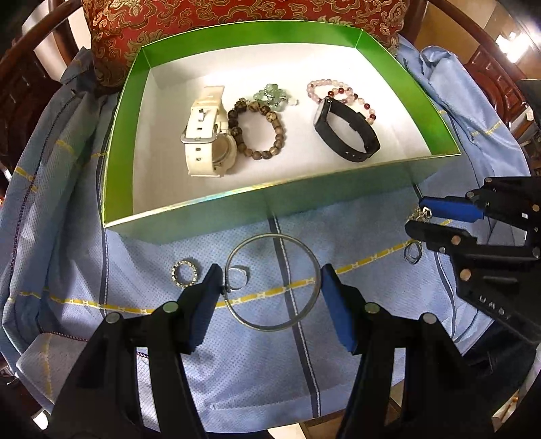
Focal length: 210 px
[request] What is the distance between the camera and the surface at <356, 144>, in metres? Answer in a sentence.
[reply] Seen from the camera, the surface at <356, 144> lies at a depth of 0.195 m.
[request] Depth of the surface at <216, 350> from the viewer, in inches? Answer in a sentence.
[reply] In camera coordinates, the surface at <216, 350> has a depth of 5.2 in.
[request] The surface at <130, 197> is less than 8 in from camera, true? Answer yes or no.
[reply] yes
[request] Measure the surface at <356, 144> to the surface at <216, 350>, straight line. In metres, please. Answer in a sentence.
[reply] distance from the surface at <356, 144> to the surface at <216, 350> is roughly 0.231 m
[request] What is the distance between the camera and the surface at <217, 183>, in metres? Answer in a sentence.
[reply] In this image, the depth of the surface at <217, 183> is roughly 0.173 m.
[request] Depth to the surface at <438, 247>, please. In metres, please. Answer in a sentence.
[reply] Measured from the camera, the surface at <438, 247> is 0.107 m away.
